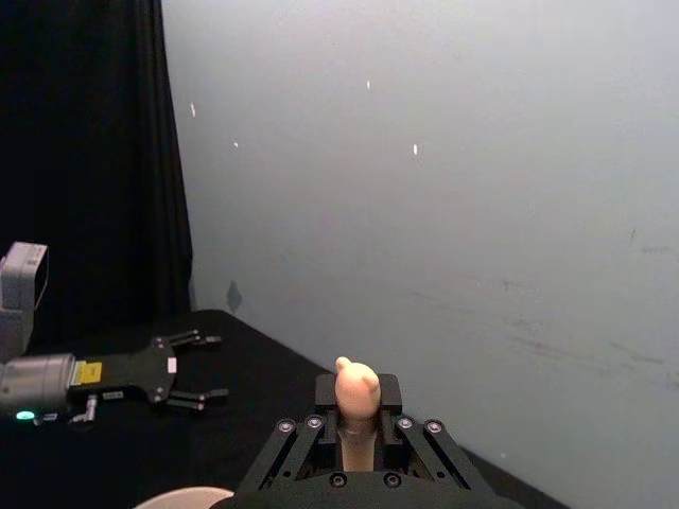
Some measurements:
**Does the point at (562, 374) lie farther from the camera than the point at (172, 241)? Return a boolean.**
False

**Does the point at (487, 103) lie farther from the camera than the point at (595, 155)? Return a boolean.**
True

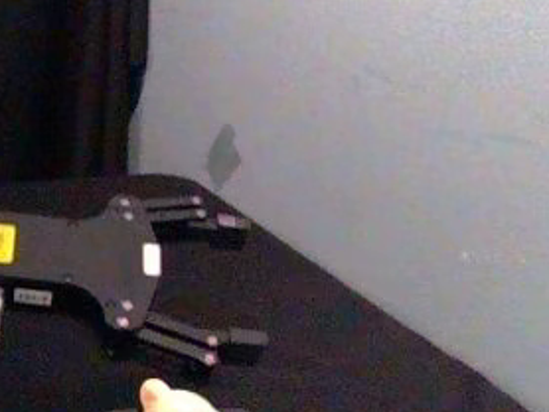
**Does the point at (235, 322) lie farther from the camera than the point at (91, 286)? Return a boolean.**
True

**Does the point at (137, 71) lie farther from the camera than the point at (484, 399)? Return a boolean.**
True

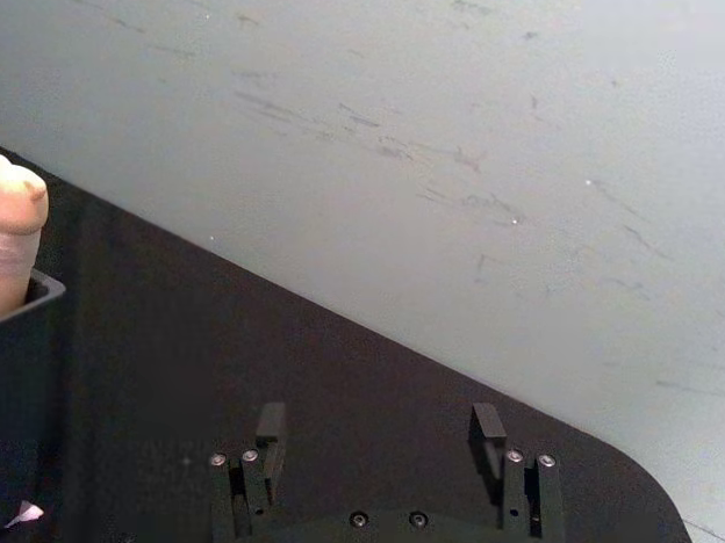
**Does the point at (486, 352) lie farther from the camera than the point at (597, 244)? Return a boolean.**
True

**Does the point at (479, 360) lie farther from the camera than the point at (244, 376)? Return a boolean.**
True

